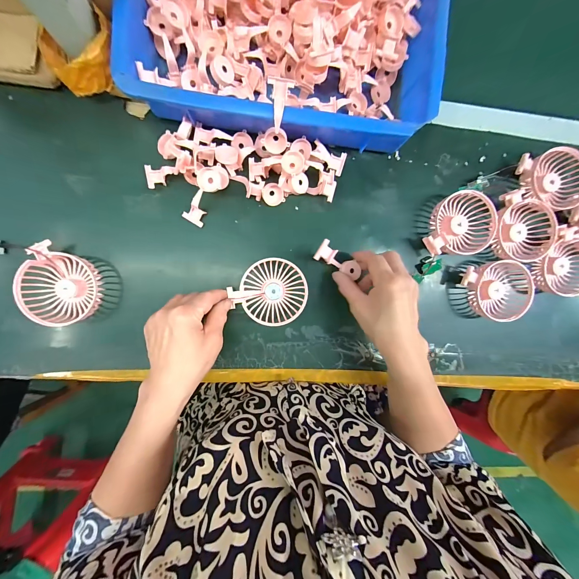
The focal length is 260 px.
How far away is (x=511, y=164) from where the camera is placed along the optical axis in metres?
0.39

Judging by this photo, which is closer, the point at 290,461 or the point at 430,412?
the point at 290,461

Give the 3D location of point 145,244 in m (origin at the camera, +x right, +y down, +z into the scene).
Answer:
(-0.197, -0.062, 0.352)

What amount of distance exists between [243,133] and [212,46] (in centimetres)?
9.8

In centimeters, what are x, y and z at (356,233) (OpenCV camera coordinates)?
(10.0, -8.4, 38.5)

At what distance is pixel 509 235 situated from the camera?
1.274 feet

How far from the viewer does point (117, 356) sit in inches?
14.46

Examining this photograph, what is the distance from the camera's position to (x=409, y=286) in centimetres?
29.1

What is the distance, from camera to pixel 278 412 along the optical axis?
303mm

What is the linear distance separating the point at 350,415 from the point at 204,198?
339 millimetres

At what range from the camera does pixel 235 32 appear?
0.32m

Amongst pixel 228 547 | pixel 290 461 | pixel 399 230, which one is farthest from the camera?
pixel 399 230

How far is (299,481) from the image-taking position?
218 mm

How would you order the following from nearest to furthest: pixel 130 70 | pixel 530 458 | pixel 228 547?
pixel 228 547, pixel 130 70, pixel 530 458

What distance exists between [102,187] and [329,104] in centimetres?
31.5

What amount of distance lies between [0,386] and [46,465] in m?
0.55

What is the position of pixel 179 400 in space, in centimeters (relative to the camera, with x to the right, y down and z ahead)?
(-11.4, 11.6, 26.8)

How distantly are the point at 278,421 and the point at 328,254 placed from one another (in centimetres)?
20.7

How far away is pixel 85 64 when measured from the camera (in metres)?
0.28

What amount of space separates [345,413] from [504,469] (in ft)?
5.07

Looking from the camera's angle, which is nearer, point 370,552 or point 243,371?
point 370,552

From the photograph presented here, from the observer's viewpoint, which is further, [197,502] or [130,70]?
[130,70]

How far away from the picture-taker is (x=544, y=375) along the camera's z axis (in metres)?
0.43
